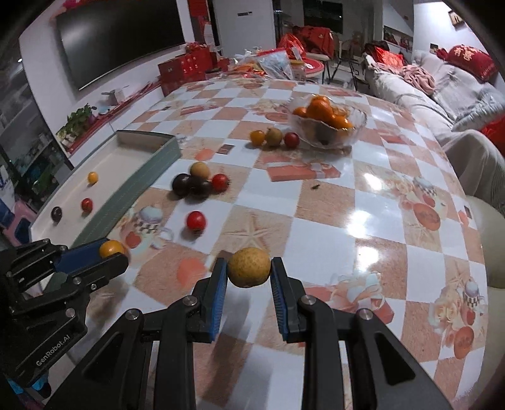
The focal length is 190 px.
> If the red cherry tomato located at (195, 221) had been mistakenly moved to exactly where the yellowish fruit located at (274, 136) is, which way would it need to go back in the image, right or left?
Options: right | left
left
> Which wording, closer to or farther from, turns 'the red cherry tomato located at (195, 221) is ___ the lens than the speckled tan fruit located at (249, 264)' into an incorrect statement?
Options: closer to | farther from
closer to
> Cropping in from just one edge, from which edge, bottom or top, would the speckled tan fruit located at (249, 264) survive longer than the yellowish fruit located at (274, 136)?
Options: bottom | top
top
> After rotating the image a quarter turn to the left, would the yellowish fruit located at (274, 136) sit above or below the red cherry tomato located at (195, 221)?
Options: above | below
above
